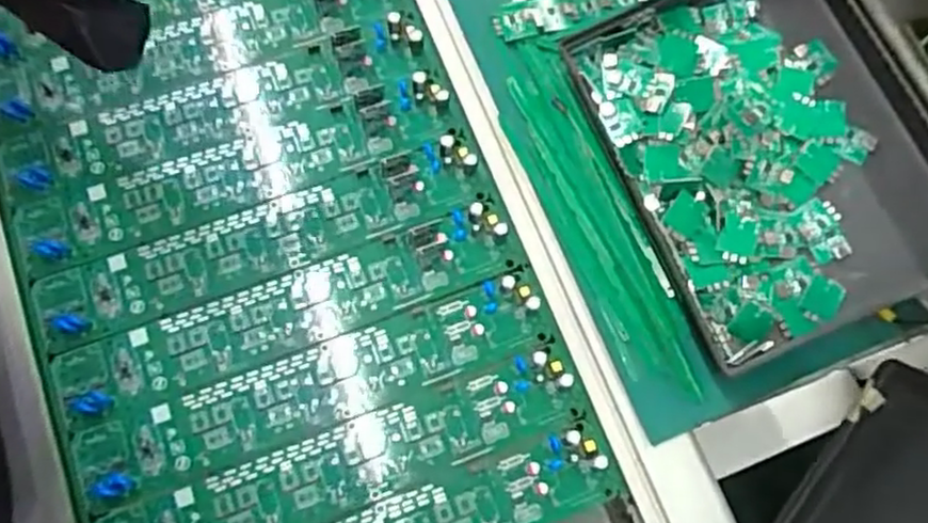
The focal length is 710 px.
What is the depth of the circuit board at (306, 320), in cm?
42.7
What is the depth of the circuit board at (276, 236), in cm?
43.8
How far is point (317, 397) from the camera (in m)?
0.405
